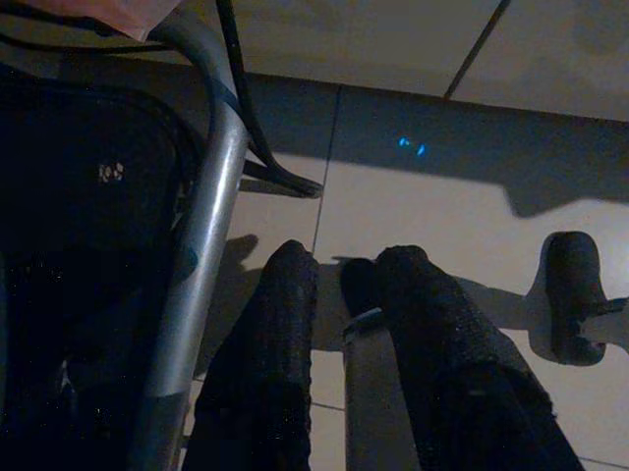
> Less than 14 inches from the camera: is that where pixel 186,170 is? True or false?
True
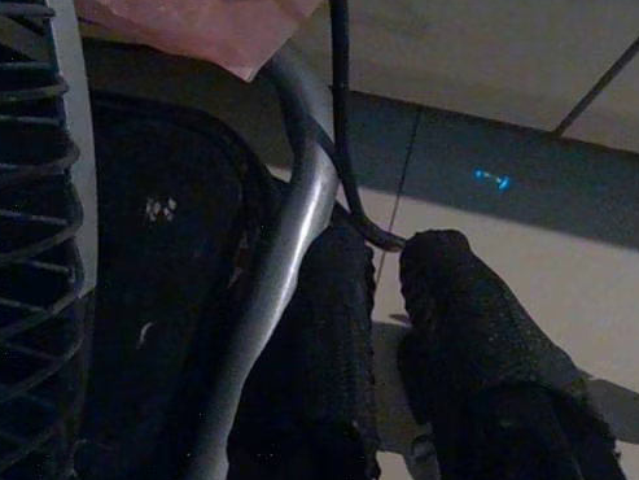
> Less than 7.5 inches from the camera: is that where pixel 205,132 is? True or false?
False
